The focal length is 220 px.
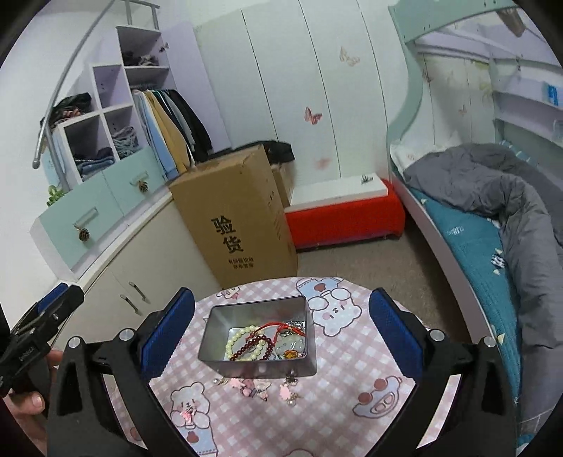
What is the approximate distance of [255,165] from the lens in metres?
0.942

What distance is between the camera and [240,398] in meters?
0.228

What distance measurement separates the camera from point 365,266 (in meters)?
1.276

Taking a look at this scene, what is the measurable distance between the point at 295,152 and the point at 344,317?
53.28 inches

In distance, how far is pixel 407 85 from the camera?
3.435ft

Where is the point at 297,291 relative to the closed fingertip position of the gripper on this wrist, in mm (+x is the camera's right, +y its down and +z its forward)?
(27, 73, 242)

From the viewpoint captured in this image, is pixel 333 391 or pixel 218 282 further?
pixel 218 282

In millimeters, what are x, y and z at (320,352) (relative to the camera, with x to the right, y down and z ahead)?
(55, 171, 265)

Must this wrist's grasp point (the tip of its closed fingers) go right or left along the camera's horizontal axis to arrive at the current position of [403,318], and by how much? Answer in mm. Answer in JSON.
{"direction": "right", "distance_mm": 50}

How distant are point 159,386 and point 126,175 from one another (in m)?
0.922

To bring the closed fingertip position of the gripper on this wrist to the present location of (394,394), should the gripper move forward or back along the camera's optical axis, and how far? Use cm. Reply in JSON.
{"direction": "forward", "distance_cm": 4.8}

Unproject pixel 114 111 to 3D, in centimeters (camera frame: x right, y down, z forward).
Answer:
(-83.7, -59.3, 72.6)

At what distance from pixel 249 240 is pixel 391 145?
1.141 metres

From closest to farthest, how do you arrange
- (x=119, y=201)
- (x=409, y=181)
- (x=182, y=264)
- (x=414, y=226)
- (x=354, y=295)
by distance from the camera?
(x=354, y=295) < (x=119, y=201) < (x=182, y=264) < (x=409, y=181) < (x=414, y=226)

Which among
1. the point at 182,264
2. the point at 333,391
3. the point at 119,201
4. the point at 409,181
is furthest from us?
the point at 409,181

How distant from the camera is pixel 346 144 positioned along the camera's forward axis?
54.52 inches

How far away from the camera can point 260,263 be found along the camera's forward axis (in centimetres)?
114.0

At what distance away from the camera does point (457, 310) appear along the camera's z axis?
2.584 feet

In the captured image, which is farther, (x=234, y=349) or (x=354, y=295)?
(x=354, y=295)

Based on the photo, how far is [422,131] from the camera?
1196mm

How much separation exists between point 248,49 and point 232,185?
1036 mm

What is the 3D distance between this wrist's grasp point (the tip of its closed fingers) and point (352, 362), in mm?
198

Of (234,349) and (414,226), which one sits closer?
(234,349)

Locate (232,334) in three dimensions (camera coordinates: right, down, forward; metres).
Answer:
(-0.080, 0.173, 0.322)

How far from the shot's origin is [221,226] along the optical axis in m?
1.029

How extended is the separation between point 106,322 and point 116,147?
0.793 metres

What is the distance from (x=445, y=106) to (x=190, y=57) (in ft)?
6.034
